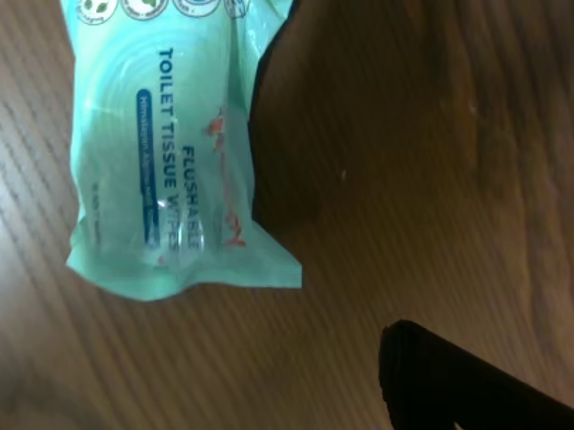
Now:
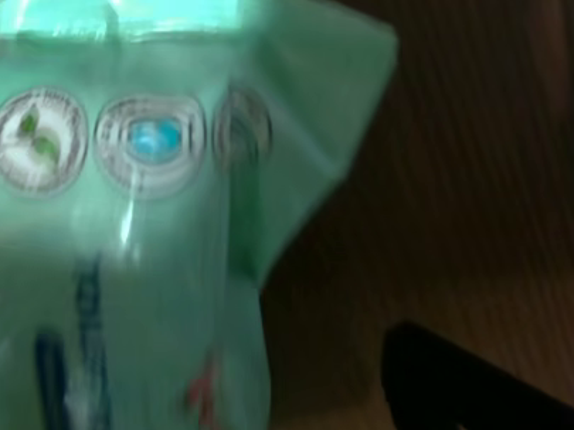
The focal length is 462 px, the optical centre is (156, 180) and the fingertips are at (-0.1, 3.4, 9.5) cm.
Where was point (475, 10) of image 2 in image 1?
out of view
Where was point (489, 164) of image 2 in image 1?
[383, 64]
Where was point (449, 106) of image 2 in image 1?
[358, 28]
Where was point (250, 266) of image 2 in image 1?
[241, 96]
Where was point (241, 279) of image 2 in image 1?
[236, 106]
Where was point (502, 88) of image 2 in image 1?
[386, 19]
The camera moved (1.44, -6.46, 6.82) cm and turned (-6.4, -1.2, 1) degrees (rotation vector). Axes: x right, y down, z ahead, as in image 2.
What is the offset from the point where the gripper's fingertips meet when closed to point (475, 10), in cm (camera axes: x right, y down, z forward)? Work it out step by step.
Match in image 1: out of view, so can't triangulate
Estimated depth ~ 9.4 cm
Right of the camera = (x - centre x) * depth / focal length = (475 - 156) * 9.4 / 462 = 6.5 cm
Down from the camera = (y - centre y) * depth / focal length = (10 - 180) * 9.4 / 462 = -3.5 cm
Offset = (right, down, depth) - fingertips = (6.5, -3.5, 9.4) - (-0.1, 3.4, 9.5) = (6.6, -6.9, -0.1) cm
Is that point where the fingertips would close? no
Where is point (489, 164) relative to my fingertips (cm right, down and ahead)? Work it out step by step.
Match in image 1: (383, 64)
Lens distortion: small
Without the rotation = (383, 64) rotated by (6.4, 1.2, -1) degrees = (401, 1)
Shift in y = 1 - 164 = -163 px
Pixels from centre = 1 - 180 = -179 px
Depth = (focal length * move down - pixels from centre * move ahead) / shift = (462 * (-6.46) - (-179) * 6.82) / (-163) = (-2984.52 - (-1220.78)) / (-163) = -1763.74 / (-163) = 10.8 cm
Right of the camera = (x - centre x) * depth / focal length = (489 - 156) * 10.8 / 462 = 7.8 cm
Down from the camera = (y - centre y) * depth / focal length = (164 - 180) * 10.8 / 462 = -0.4 cm
Offset = (right, down, depth) - fingertips = (7.8, -0.4, 10.8) - (-0.1, 3.4, 9.5) = (7.9, -3.8, 1.3) cm
Is that point where the fingertips would close? no
